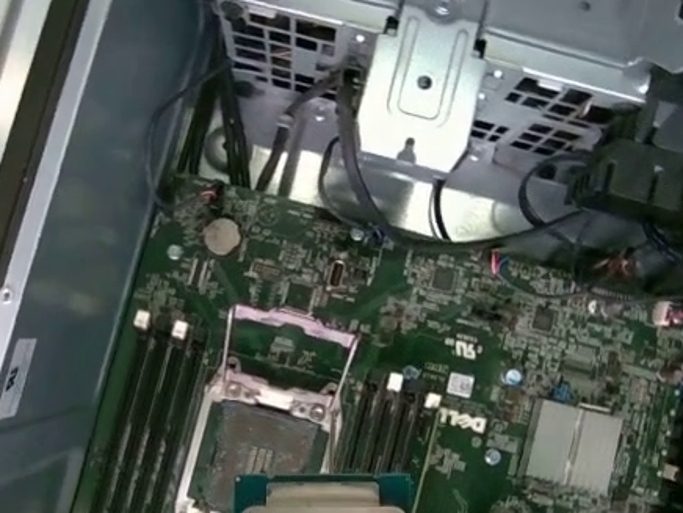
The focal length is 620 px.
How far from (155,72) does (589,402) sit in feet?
0.922

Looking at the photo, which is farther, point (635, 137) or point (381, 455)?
point (381, 455)

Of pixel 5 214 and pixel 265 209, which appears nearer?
pixel 5 214

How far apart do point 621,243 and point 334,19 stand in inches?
7.65

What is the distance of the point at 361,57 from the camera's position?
0.987 feet

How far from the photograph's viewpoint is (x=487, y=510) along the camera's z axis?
329 millimetres

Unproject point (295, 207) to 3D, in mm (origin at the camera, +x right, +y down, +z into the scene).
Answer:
(-26, -26, 346)

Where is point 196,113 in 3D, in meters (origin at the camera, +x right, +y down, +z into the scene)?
(-0.085, -0.083, 0.364)

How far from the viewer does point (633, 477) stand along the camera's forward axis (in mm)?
338

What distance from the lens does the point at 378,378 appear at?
12.46 inches

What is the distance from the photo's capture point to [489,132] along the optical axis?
0.356m

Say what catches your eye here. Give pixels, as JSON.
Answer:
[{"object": "cpu cover", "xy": [295, 323]}]

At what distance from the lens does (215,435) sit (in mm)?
321

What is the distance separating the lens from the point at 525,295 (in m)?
0.349

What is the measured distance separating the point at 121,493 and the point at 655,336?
30.1cm

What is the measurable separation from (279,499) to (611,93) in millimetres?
230

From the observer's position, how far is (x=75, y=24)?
0.196m
